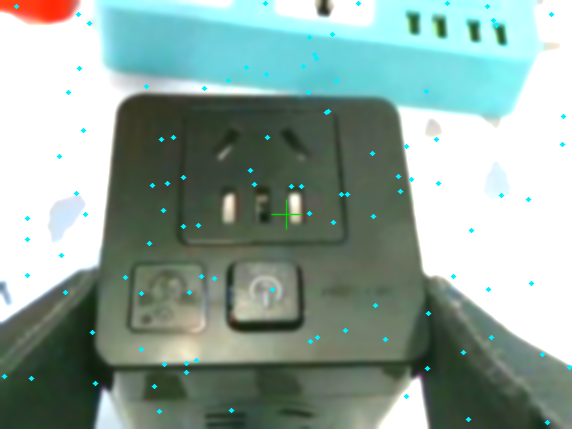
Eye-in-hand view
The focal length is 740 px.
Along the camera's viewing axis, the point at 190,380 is 13.1 cm out.
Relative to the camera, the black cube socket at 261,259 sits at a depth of 13.5 cm.
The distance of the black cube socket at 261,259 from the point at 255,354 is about 1.7 cm.
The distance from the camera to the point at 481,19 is 26.0 cm.
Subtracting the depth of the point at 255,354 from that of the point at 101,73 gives 14.5 cm.
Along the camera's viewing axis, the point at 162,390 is 13.5 cm out.
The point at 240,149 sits 14.6 cm from the camera.
